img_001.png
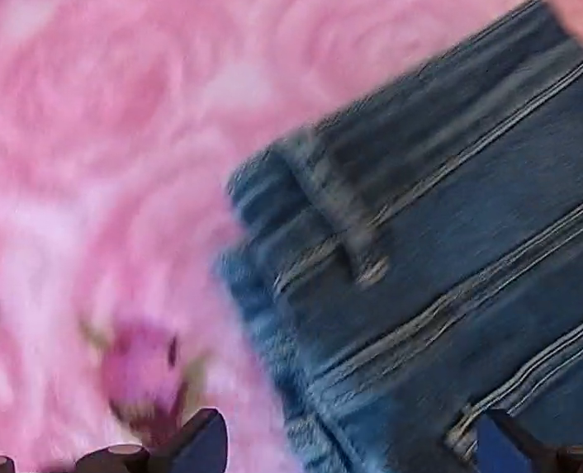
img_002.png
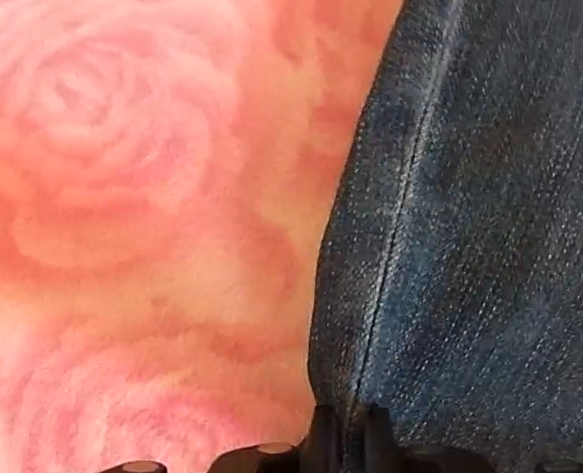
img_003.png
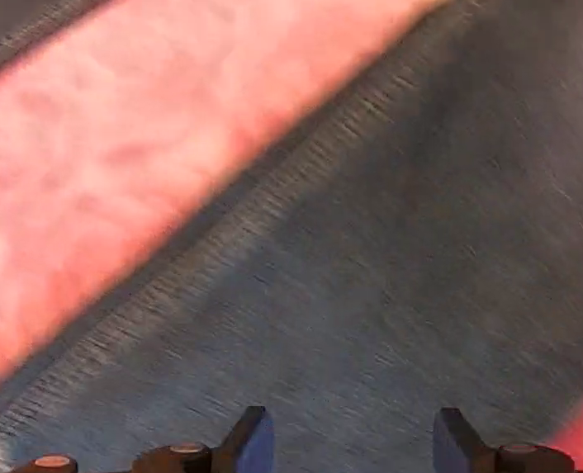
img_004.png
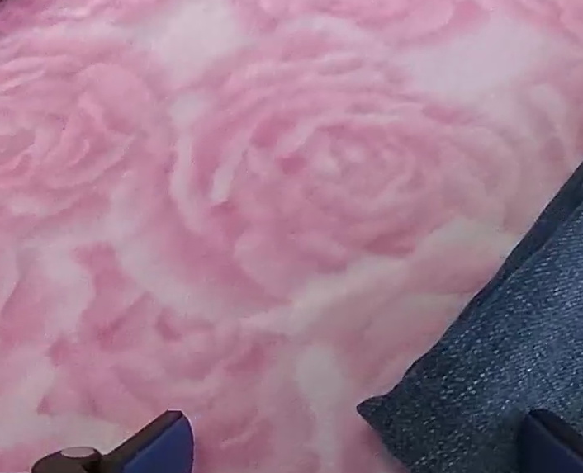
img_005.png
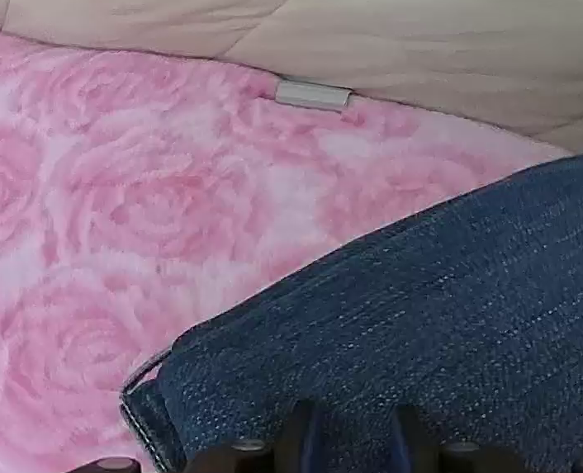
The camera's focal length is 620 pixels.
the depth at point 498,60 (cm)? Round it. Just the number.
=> 30
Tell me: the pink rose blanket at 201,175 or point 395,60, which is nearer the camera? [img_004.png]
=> pink rose blanket at 201,175
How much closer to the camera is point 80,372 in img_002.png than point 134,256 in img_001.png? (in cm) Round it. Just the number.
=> 6
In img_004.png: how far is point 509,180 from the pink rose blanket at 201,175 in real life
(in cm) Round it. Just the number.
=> 11
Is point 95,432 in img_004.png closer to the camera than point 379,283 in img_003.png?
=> Yes.
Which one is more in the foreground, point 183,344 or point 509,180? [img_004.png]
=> point 183,344
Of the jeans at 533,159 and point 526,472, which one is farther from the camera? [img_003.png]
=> jeans at 533,159
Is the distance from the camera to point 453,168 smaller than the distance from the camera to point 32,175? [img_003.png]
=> Yes.
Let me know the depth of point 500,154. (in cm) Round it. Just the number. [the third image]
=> 23
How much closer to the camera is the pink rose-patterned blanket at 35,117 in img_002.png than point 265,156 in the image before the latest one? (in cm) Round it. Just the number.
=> 4
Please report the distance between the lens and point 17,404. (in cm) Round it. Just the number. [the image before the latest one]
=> 18
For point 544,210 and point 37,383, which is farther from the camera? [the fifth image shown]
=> point 37,383
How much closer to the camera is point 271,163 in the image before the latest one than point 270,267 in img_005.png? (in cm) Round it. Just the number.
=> 9
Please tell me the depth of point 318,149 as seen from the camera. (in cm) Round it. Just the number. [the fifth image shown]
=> 35
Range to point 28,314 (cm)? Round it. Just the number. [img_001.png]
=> 22
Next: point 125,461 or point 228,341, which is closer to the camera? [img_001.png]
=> point 125,461
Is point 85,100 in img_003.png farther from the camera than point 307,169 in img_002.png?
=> Yes.
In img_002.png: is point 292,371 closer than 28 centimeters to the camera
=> Yes.
